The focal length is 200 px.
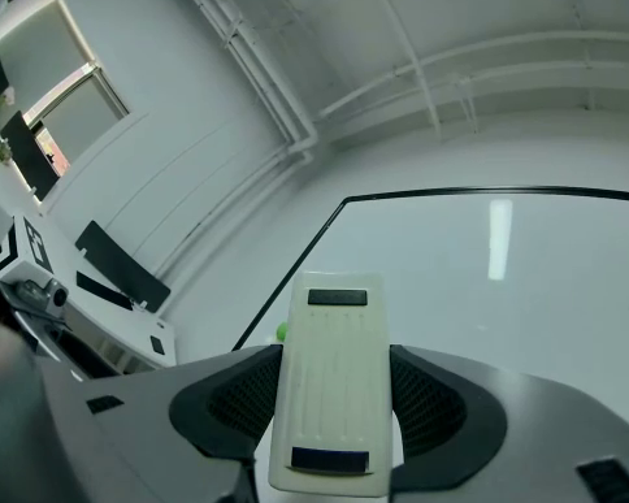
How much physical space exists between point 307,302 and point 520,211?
1.025ft

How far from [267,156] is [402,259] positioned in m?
2.014

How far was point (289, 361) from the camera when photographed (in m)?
0.084

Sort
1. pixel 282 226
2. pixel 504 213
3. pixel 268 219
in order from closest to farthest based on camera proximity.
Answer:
pixel 504 213, pixel 282 226, pixel 268 219

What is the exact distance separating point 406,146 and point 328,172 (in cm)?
90.5

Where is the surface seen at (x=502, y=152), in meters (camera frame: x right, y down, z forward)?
(1.100, -0.601, 0.787)

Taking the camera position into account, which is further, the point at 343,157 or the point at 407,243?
the point at 343,157

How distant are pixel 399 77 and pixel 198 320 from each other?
109.47 inches

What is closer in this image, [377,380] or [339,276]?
[377,380]

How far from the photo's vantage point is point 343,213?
1.507 ft

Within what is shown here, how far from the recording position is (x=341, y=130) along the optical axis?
6.999 feet

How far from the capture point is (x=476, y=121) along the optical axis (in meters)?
1.004

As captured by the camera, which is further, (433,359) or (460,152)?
(460,152)

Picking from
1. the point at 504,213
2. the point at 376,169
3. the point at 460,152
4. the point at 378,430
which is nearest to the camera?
the point at 378,430

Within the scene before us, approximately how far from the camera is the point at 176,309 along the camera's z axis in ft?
5.012

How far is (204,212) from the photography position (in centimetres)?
163.6

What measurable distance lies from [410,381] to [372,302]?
40 millimetres

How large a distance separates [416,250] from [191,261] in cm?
180.6

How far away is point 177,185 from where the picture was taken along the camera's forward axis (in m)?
1.478

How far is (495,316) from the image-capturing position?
0.469 feet

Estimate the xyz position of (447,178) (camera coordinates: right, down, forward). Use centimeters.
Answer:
(75.3, -42.3, 93.4)

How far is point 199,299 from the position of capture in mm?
1643

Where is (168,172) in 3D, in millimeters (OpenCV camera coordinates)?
(-1233, -646, 1417)
